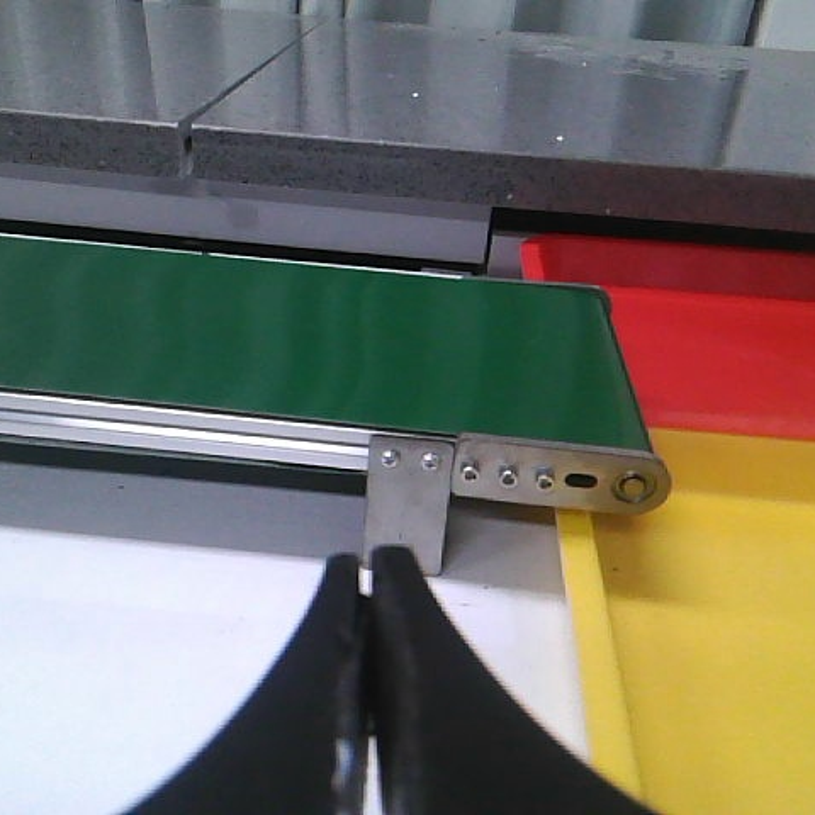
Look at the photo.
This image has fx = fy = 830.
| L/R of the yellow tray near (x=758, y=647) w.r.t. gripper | right |
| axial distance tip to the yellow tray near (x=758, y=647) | 17.3cm |
